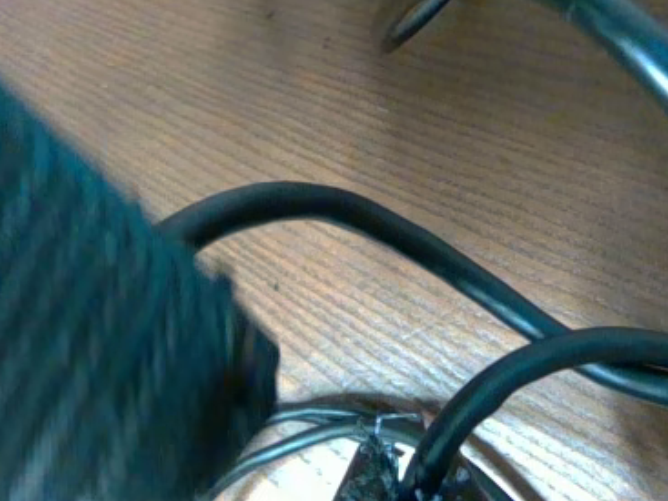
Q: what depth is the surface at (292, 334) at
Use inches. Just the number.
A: 7.6
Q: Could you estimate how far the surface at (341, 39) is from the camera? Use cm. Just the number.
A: 21.2
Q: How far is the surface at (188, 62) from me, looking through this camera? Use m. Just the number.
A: 0.252
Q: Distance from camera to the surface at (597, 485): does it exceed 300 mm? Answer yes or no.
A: no
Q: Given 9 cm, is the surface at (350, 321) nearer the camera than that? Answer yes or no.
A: no
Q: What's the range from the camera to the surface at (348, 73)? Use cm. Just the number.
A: 20.7
